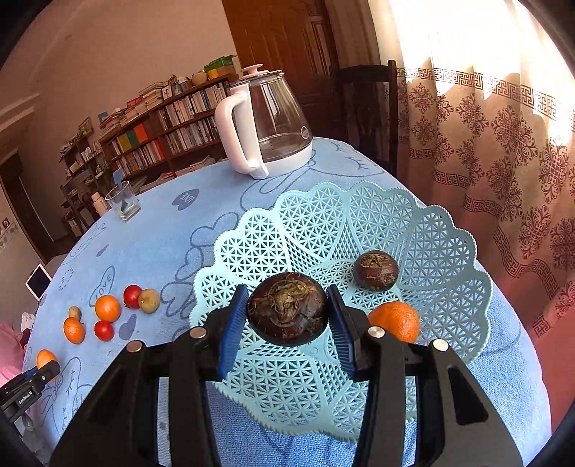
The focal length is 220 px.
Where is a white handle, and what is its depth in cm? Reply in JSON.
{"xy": [252, 164], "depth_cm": 34.9}
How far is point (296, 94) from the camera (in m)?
1.62
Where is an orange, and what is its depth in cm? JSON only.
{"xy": [398, 318], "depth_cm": 11.9}
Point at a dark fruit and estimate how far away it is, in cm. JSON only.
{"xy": [288, 305], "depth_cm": 10.1}
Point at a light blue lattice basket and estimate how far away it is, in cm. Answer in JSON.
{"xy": [294, 389], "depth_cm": 11.5}
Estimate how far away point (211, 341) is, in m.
0.07
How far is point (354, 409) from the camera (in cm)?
9.1
